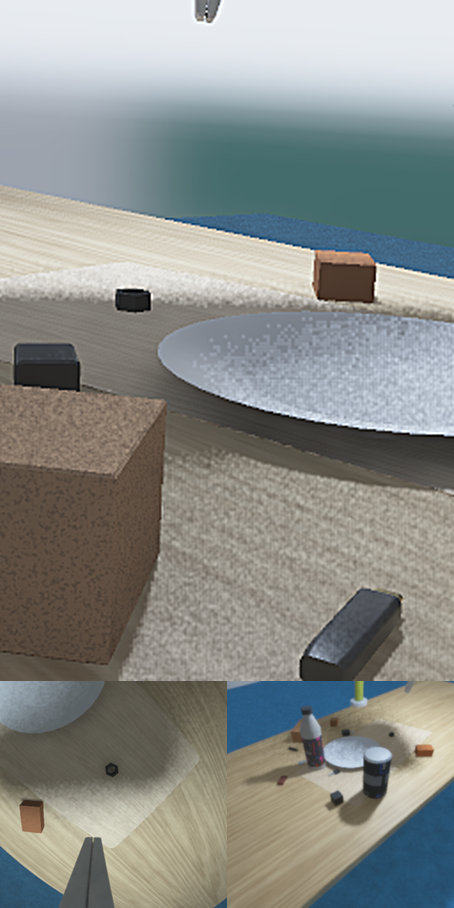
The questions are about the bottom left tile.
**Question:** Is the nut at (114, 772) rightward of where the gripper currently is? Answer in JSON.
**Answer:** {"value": true}

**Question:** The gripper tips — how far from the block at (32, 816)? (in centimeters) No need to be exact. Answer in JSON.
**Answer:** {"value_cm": 18}

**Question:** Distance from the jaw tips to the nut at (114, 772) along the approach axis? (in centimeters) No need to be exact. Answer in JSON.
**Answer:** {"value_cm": 16}

